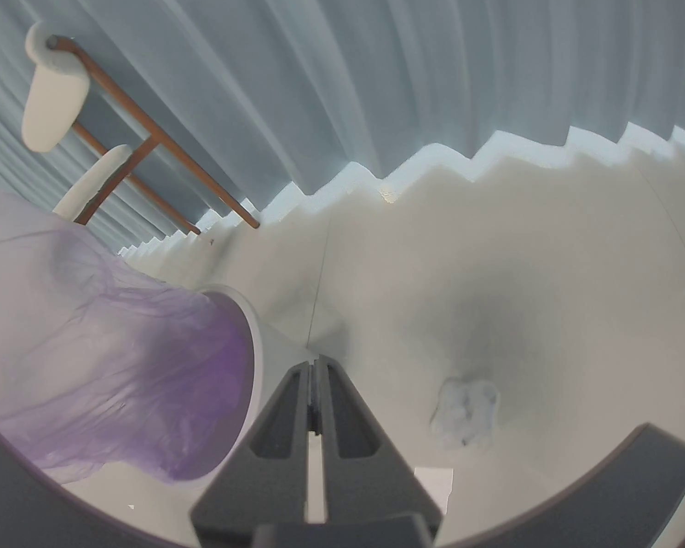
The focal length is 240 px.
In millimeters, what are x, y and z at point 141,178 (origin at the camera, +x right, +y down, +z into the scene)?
(-683, -310, 595)

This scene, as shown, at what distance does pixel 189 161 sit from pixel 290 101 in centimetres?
29.5

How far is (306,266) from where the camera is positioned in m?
0.56

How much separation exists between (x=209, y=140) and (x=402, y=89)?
47.1 centimetres

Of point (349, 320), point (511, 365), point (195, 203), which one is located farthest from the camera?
point (195, 203)

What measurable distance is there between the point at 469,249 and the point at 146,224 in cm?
118.0

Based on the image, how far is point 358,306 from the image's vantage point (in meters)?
0.46

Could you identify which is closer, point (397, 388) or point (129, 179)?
point (397, 388)

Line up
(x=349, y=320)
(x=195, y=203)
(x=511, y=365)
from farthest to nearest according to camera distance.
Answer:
(x=195, y=203) → (x=349, y=320) → (x=511, y=365)

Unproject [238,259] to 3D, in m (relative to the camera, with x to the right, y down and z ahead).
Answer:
(-0.313, -0.039, 0.674)

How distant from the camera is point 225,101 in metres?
0.44

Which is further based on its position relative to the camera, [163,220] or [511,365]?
[163,220]

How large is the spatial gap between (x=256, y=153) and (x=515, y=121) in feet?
2.15

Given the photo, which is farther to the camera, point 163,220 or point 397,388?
point 163,220

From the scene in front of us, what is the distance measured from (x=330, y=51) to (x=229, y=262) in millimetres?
618

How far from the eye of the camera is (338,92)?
39.1cm

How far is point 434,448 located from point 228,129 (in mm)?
763

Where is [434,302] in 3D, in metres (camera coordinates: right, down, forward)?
(0.161, 0.051, 0.408)

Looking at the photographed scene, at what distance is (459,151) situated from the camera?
489mm

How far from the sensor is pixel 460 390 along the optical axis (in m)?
0.30

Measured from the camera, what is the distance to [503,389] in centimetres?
30.2

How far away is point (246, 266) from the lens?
64.4 cm

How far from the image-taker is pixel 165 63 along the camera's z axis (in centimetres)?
30.4
